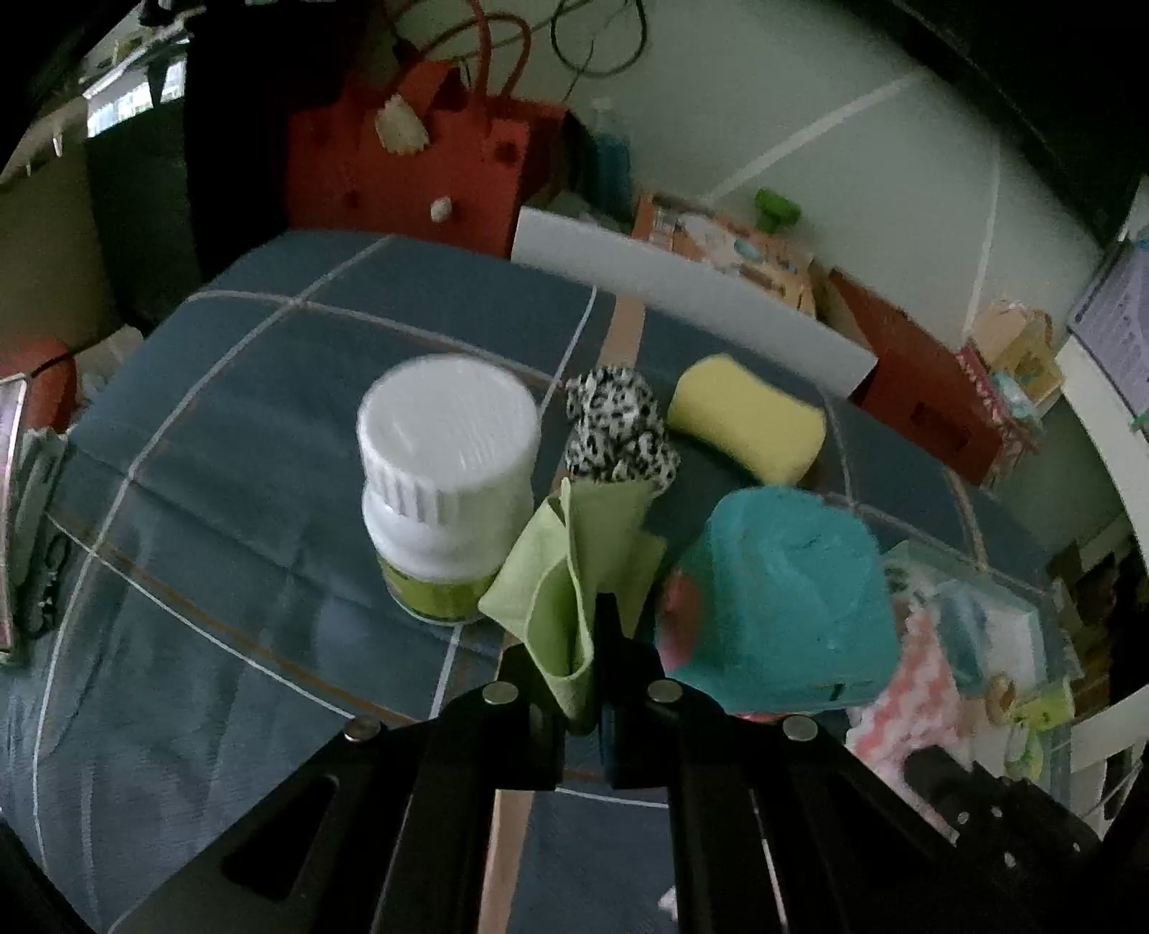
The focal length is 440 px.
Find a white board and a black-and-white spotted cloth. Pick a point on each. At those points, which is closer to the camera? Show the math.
White board: at (690, 295), depth ≈ 38.2 cm
Black-and-white spotted cloth: at (618, 432), depth ≈ 22.1 cm
Comparison: 22.1 < 38.2
Answer: black-and-white spotted cloth
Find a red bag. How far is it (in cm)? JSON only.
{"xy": [410, 151], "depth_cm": 31.8}
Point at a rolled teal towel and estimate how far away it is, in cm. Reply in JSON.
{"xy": [791, 590], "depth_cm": 12.6}
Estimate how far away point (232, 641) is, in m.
0.140
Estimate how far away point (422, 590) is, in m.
0.140
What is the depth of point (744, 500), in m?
0.146
